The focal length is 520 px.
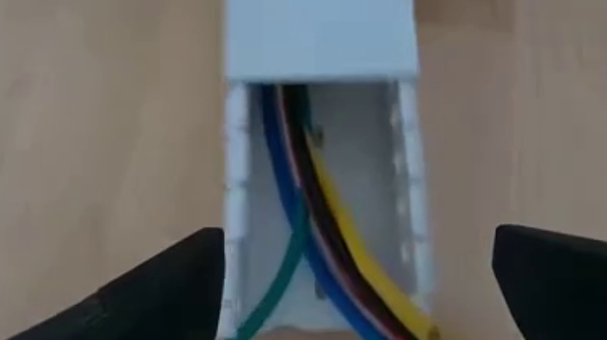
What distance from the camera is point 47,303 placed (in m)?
0.167

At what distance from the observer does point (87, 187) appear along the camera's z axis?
0.177 metres

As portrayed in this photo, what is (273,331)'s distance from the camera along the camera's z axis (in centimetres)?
16.5

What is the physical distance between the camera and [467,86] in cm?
18.6

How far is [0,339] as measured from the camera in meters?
0.164

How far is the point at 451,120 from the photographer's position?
0.182 meters

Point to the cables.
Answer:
[339,229]

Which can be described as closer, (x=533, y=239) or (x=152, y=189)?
(x=533, y=239)

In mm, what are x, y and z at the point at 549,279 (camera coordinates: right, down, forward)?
(41, 18, 85)

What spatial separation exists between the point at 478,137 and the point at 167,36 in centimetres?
11.8

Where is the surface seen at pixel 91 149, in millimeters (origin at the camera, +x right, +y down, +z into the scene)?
(-73, -7, 181)

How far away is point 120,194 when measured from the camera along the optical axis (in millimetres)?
177

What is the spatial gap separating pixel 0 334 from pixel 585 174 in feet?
0.649

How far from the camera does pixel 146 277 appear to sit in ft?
0.269

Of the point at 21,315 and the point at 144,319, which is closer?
the point at 144,319

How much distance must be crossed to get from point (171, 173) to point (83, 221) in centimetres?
3.2

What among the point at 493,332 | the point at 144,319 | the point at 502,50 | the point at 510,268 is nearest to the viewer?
the point at 144,319

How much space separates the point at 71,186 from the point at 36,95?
0.037m
